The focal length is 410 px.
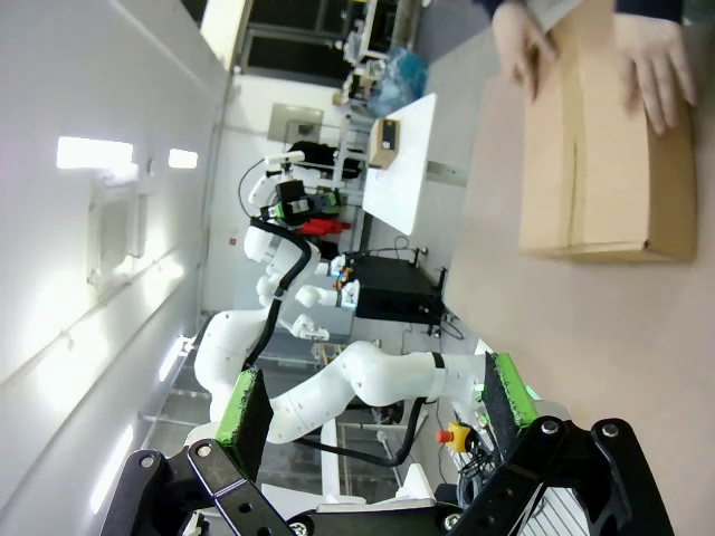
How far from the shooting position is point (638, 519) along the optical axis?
0.199 ft

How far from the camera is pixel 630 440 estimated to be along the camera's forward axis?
0.081 metres

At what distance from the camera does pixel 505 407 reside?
0.376ft

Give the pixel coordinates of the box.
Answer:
(597, 155)

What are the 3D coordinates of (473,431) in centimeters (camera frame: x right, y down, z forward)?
(28.5, 35.3, 87.5)

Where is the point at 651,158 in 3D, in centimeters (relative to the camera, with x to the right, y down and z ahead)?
(30.6, -12.4, 32.0)

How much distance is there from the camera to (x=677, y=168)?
323mm

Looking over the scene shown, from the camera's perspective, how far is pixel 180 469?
95 millimetres

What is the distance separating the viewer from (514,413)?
0.107 m

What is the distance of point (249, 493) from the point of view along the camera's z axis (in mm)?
82

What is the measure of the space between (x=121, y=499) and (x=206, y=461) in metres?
0.025

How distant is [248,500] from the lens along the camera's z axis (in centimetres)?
7.9
